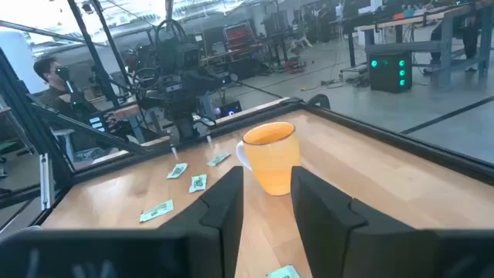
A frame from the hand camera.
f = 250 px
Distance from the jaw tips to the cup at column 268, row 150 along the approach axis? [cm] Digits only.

24.6

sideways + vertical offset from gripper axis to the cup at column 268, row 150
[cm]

right: 2.0; down: 9.0

